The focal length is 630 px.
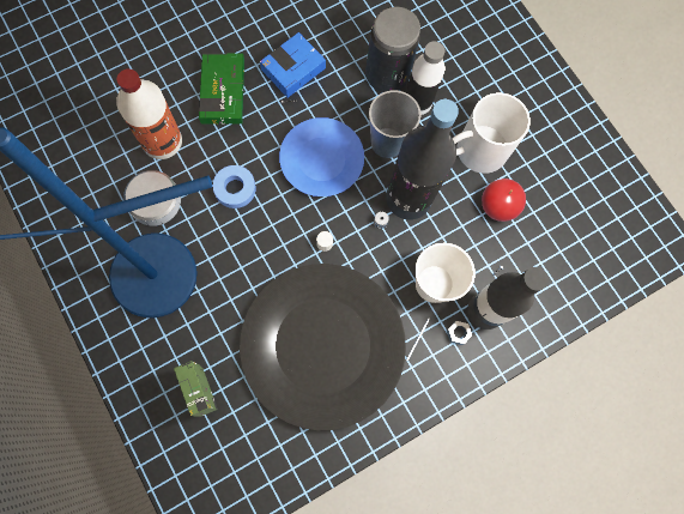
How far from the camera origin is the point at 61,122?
1046 millimetres

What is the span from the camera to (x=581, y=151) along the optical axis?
3.515 feet

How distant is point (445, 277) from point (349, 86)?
0.370 metres

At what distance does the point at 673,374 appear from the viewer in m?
1.810

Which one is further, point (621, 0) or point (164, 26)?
point (621, 0)

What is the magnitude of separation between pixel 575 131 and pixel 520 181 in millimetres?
138

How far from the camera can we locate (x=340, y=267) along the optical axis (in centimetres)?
98.6

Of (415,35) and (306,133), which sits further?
(306,133)

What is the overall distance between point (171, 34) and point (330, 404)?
2.278 feet

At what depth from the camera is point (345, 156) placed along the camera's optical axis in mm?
1047

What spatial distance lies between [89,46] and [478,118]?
0.683 m

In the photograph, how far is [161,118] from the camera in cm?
92.7

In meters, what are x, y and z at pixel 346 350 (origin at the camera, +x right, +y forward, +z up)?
(0.007, 0.965, -0.144)

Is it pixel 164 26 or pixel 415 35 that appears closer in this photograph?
pixel 415 35

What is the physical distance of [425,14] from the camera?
112.7 cm

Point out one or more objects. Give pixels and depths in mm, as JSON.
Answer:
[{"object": "bottle", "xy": [147, 115], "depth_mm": 902}, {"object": "jar", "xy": [392, 49], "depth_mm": 961}]

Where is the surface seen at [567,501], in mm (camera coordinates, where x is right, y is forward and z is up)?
(611, 1710, -663)

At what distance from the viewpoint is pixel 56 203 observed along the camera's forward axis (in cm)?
101.0
